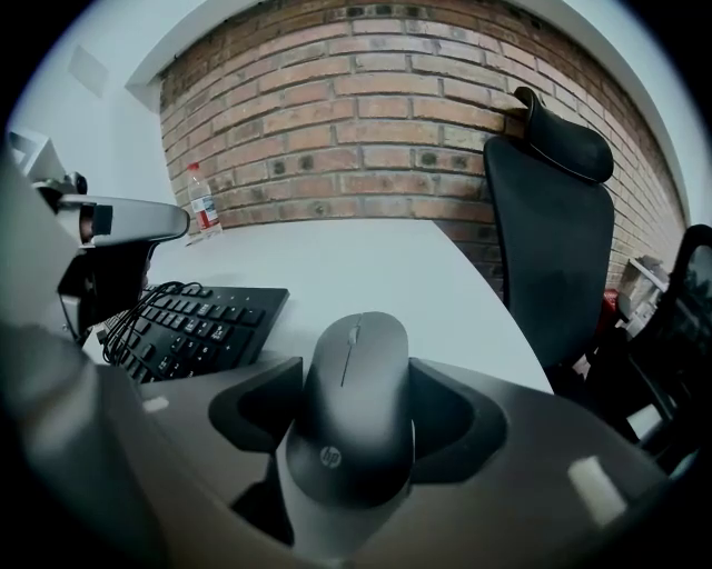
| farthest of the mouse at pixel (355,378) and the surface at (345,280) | The surface at (345,280) |
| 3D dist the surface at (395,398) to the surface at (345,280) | 6 inches |
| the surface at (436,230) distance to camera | 13 inches |
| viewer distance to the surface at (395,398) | 3 inches |
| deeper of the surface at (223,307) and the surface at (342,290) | The surface at (342,290) |
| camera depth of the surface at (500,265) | 17 inches |
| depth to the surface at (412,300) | 7 inches |
